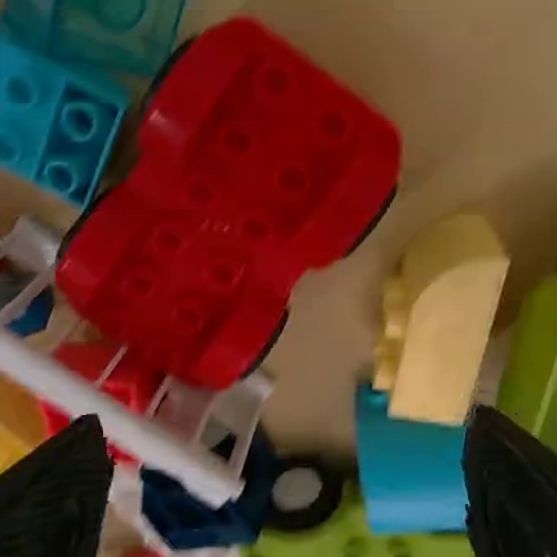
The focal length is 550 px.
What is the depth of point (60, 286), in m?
0.15
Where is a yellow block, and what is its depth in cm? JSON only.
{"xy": [442, 293], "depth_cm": 13.0}
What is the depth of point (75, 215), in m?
0.17
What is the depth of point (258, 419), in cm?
18.8
